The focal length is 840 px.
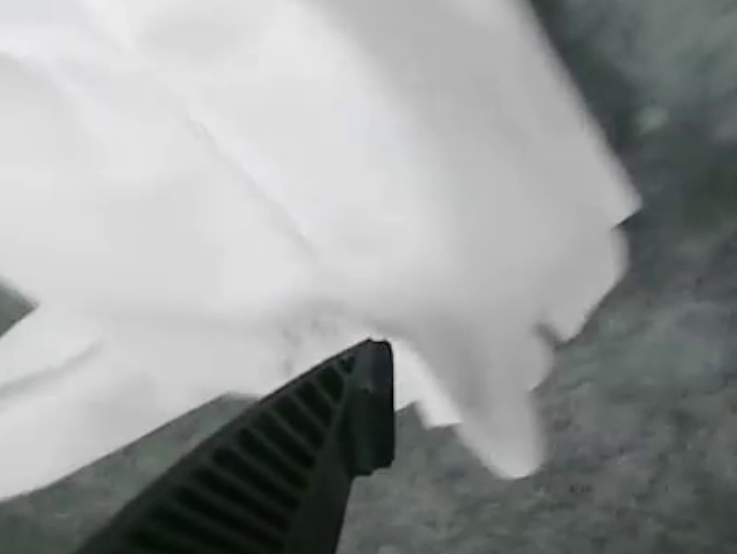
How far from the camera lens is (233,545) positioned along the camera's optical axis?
0.091 meters

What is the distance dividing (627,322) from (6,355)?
0.478 feet

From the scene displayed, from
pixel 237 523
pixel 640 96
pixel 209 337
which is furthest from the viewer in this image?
pixel 209 337

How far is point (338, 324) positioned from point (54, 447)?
3.46 inches

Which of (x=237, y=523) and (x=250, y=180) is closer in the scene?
(x=237, y=523)

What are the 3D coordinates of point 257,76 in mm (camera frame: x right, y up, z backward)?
(-21, 38, -160)

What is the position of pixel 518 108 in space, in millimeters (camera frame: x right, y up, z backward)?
(29, 33, -158)

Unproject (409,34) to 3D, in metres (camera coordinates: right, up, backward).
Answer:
(0.007, 0.045, -0.153)

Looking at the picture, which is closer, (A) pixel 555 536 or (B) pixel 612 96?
(B) pixel 612 96

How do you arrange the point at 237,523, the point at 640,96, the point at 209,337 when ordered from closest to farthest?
the point at 237,523
the point at 640,96
the point at 209,337

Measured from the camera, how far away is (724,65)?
0.488 feet

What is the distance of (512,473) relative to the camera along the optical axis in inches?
8.30

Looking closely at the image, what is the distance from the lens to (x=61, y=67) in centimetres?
16.6

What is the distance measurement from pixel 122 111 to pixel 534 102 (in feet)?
0.268

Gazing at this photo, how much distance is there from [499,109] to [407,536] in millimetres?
123

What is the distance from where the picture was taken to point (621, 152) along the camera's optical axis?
0.527 ft

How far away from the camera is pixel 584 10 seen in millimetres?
147

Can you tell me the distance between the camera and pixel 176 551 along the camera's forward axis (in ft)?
0.293

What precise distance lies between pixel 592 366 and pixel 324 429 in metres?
0.096

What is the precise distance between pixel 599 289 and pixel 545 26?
2.31 inches

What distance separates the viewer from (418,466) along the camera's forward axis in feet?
0.699

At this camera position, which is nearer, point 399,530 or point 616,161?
point 616,161

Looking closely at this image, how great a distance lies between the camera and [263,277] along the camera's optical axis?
18.7 centimetres
